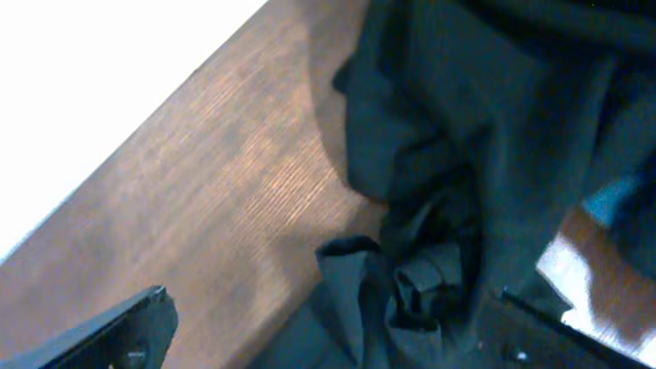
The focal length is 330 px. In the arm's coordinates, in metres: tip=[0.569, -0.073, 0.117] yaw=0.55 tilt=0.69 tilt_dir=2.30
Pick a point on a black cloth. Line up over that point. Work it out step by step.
Black cloth: at (493, 111)
Spot straight below the gripper: (348, 290)
Error right in the image ~ 0.069 m
Error up in the image ~ 0.081 m
Image right, in the arm's axes = (cos(yaw), sin(yaw)) = (cos(0.55), sin(0.55)) = (0.853, 0.523)
Image up, in the arm's axes = (-sin(yaw), cos(yaw)) = (-0.523, 0.853)
Move = error right * image right + error up * image up = 0.069 * (0.853, 0.523) + 0.081 * (-0.523, 0.853) = (0.016, 0.105) m
New position = tip + move = (0.569, -0.073) + (0.016, 0.105) = (0.585, 0.032) m
Length of the move = sqrt(0.016**2 + 0.105**2) = 0.106 m
Lined up to begin with (within 0.02 m)? 0.106 >= 0.02, so no
